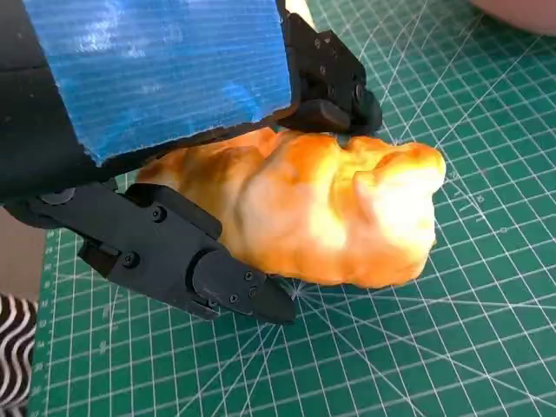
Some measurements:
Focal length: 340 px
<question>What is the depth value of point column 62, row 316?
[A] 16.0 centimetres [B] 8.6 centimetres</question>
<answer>A</answer>
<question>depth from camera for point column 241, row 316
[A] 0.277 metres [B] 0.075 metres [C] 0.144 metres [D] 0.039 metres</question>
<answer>C</answer>
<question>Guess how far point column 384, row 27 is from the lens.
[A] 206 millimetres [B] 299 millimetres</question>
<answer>A</answer>
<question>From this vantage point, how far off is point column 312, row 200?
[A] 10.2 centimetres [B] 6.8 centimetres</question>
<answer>A</answer>
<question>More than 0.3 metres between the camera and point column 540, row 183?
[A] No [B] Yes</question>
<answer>A</answer>
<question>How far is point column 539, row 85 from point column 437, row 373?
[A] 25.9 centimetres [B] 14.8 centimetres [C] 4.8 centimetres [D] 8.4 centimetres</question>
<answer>B</answer>
